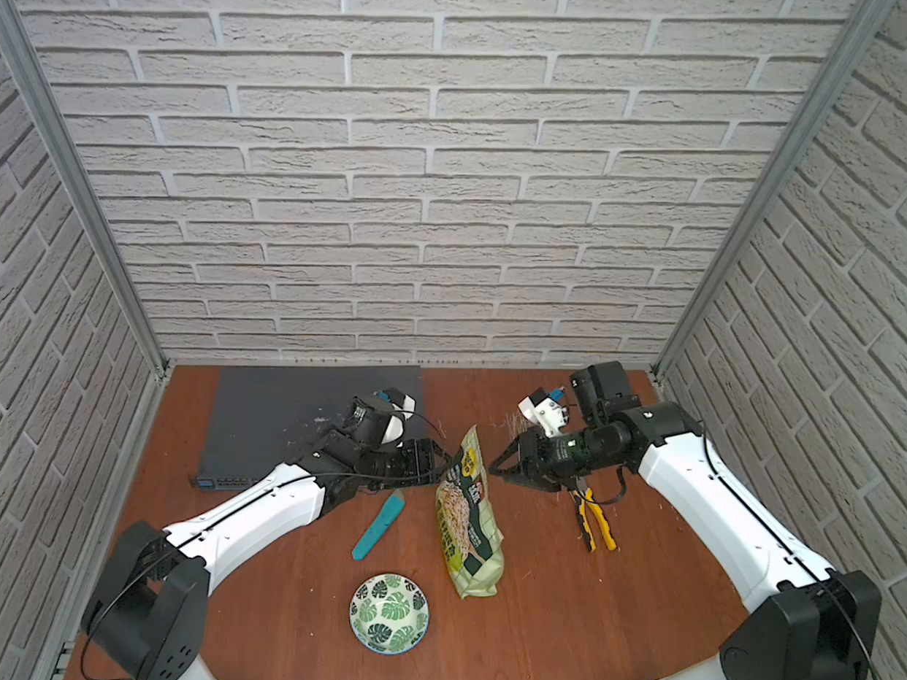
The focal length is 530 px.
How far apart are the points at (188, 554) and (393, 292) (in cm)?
77.7
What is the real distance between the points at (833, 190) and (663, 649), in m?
0.753
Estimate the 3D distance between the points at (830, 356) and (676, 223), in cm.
35.8
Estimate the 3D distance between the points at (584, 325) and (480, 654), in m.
0.739
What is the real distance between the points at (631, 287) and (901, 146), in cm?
45.7
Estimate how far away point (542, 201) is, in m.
0.963
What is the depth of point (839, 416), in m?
0.780
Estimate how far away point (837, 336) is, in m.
0.785
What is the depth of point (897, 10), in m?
0.704
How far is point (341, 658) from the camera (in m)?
0.832
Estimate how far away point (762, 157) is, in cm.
89.6
